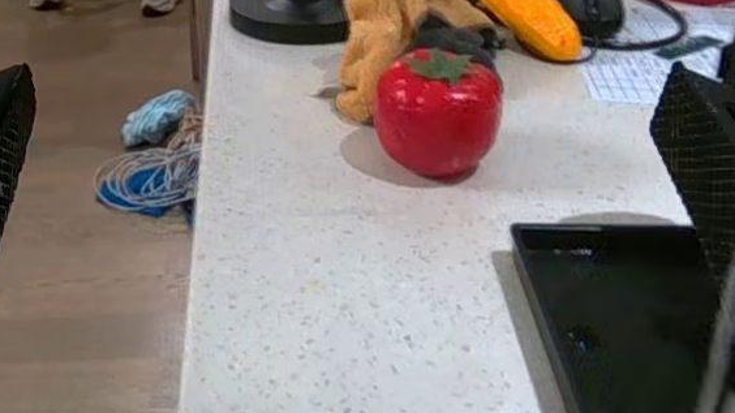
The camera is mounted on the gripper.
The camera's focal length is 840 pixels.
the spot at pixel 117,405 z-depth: 1.50 meters
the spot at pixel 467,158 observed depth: 0.52 meters
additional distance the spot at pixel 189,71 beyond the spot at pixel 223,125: 2.10 meters
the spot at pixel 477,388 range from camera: 0.38 meters
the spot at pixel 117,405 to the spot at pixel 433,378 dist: 1.24 meters
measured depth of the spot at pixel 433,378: 0.38 meters
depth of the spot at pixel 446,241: 0.48 meters
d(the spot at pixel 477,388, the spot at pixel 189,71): 2.44 meters
